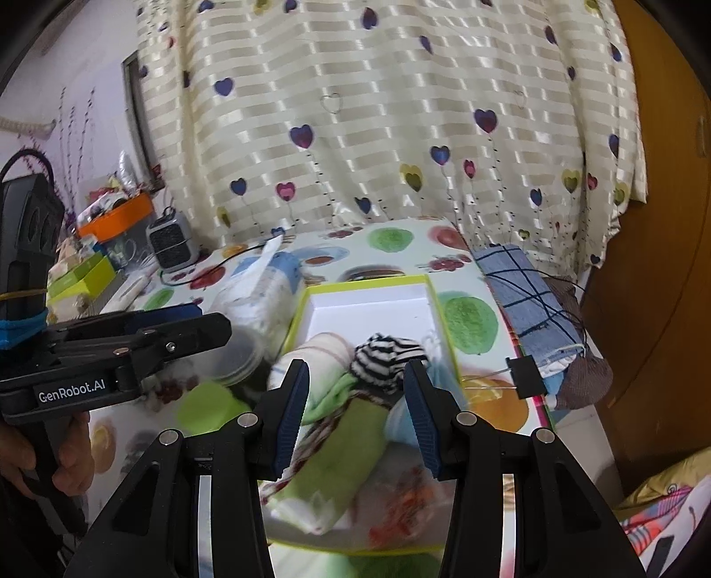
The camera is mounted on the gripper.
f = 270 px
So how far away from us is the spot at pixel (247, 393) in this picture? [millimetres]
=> 218 mm.
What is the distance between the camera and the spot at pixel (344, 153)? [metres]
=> 0.576 m.
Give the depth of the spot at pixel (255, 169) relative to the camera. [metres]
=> 0.592 m.
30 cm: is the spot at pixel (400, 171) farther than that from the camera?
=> Yes.
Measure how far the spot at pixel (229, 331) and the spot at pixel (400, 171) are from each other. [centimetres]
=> 60.6 cm.
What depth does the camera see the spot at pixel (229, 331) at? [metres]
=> 0.140 m.
